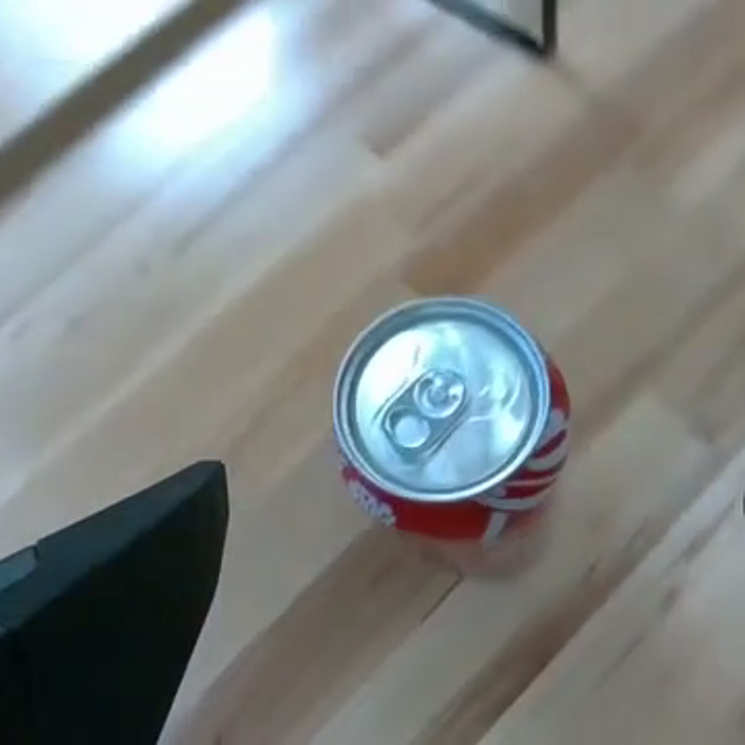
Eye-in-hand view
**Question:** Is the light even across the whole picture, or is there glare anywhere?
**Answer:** It isn't even, as there is a bright bluish-white glare towards the upper left.

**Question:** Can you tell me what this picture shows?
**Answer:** A red and white drink can with a silver top stands on a wooden surface, seen from above, with a dark gripper finger at the lower left.

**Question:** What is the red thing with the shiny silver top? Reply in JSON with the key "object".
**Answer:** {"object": "drink can"}

**Question:** Distance the end effector must still advance to draw even with the red-and-white can near (445,439), in inches? Format: JSON
**Answer:** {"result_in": 2.1}

